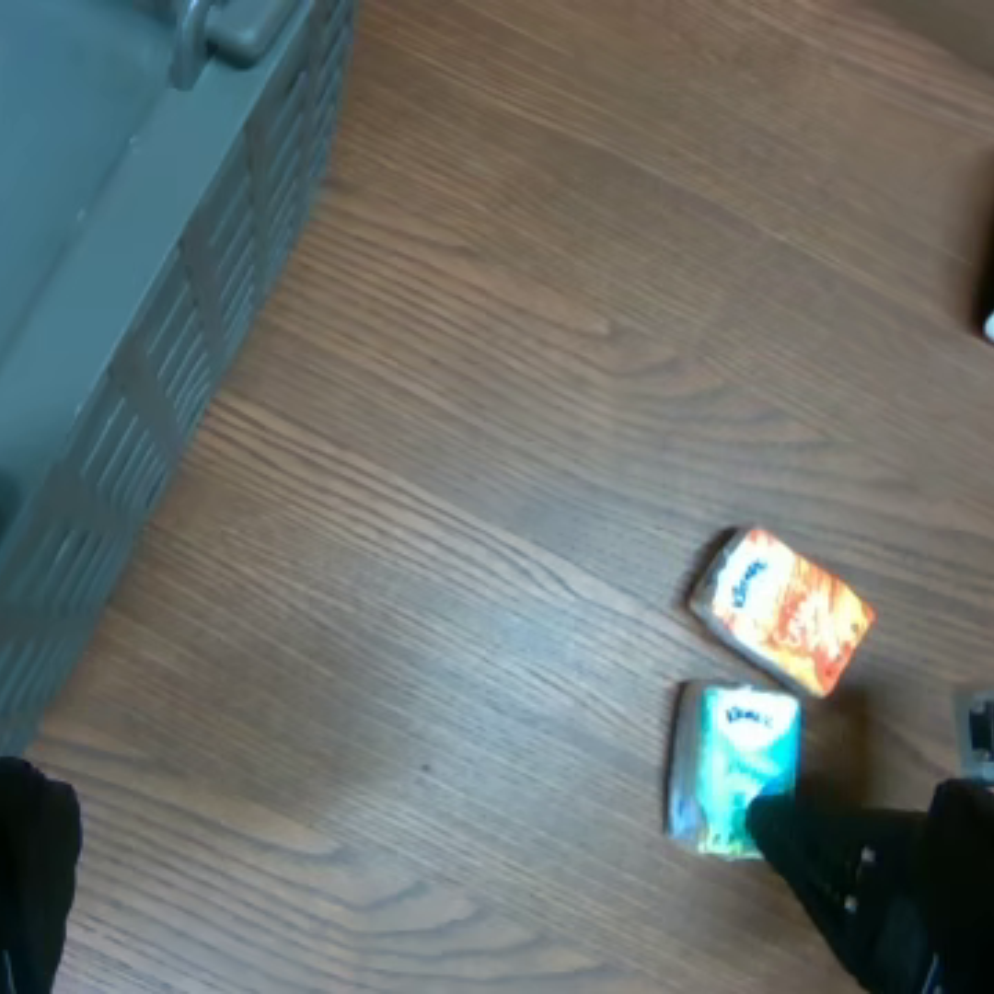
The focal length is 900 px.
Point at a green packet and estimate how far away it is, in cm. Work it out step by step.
Location: (741, 722)
Edge pixels: (718, 857), (746, 688)
Span in the image = sqrt((746 - 718)^2 + (857 - 688)^2) = 171 px
Real span: about 7.6 cm
Depth = focal length * real span / span in the image = 900 * 7.6 / 171 = 40.0 cm
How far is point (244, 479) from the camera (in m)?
0.418
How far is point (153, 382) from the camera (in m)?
0.256
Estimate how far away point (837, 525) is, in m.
0.464
